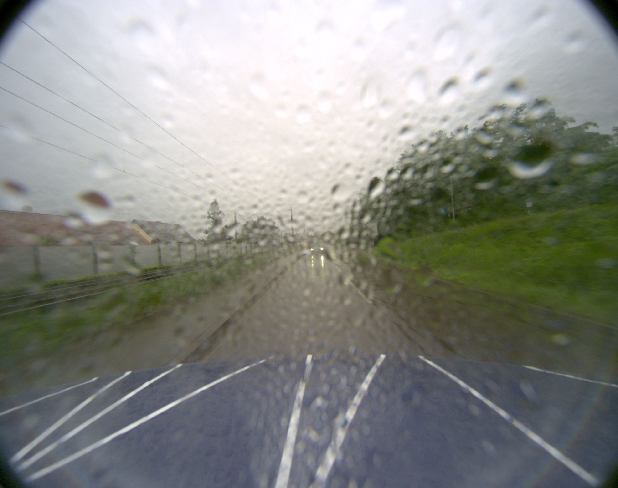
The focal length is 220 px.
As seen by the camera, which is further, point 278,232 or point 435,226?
point 278,232

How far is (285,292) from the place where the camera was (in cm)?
746

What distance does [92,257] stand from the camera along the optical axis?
1216 centimetres

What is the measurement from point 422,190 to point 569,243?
1818 cm

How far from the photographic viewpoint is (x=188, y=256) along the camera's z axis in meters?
21.0

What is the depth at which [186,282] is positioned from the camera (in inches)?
270

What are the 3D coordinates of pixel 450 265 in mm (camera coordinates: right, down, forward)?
(5888, 778, 9092)

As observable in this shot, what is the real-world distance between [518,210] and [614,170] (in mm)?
6207

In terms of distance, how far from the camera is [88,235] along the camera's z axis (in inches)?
1033

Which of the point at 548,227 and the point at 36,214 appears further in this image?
the point at 36,214

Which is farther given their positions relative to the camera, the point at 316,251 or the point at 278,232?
the point at 278,232

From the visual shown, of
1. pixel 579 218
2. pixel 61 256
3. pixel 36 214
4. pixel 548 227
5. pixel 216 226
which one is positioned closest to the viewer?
pixel 579 218

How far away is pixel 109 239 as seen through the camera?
92.2 ft

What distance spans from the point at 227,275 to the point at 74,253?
30.0 ft

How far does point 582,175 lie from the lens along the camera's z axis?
12132mm

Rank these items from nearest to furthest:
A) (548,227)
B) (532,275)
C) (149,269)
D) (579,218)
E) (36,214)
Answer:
(532,275) < (579,218) < (548,227) < (149,269) < (36,214)

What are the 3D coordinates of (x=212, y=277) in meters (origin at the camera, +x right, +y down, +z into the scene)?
(-3.50, 1.11, 7.74)

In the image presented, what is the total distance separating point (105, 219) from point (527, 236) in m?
43.6

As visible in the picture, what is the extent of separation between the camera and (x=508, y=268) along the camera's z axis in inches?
261

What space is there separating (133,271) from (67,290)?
15.2ft

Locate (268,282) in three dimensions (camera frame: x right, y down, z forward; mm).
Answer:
(-1690, 1456, 8732)

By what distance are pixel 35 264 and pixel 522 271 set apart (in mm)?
18599

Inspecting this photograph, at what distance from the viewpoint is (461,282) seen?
696 centimetres
